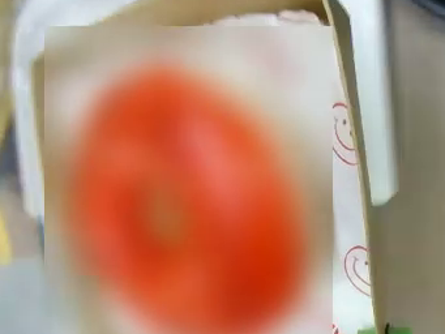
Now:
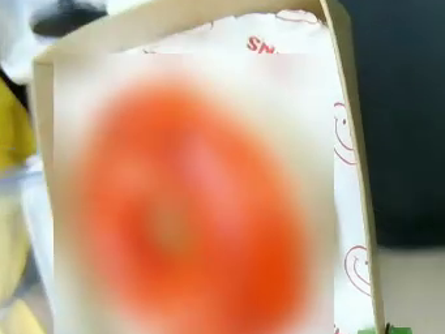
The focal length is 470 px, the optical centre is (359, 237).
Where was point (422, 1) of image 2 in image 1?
out of view
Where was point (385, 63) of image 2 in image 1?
out of view
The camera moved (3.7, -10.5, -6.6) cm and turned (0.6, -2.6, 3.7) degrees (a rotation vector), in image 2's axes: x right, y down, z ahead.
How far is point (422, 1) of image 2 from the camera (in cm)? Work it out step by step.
Same point in image 1: out of view, so can't triangulate
Depth by eye ~ 23.2 cm
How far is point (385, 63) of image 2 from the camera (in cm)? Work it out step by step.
Same point in image 1: out of view, so can't triangulate
Depth by eye ~ 24.9 cm
